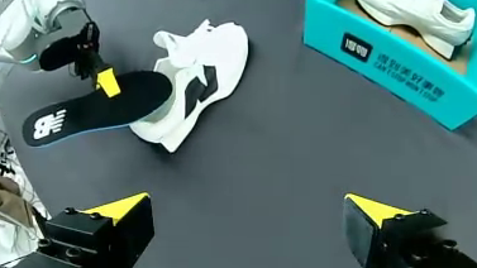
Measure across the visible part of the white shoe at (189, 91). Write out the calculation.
Real span ~ 25.8 cm
Edges: (173, 151), (208, 20)
Apparent span = sqrt((208 - 173)**2 + (151 - 20)**2) = 136 px
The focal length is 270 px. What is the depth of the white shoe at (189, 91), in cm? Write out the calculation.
Depth = focal length * real span / apparent span = 270 * 25.8 / 136 = 51.2 cm
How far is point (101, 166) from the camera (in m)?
0.50
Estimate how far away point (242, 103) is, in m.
0.51
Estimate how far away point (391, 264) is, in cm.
6.8
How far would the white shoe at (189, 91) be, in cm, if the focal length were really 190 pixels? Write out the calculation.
Depth = focal length * real span / apparent span = 190 * 25.8 / 136 = 36.0 cm
